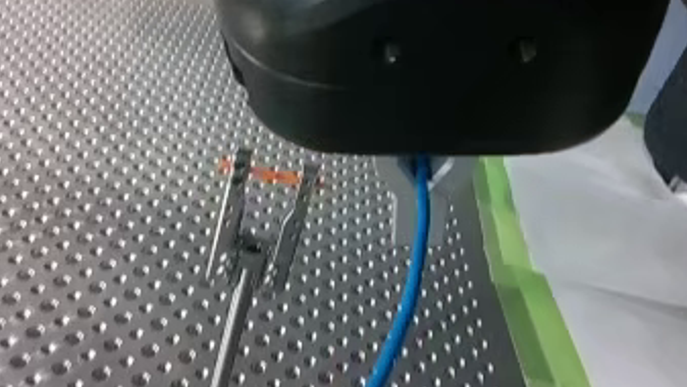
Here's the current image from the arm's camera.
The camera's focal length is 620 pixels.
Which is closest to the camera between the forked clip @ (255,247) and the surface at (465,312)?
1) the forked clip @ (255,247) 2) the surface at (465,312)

1)

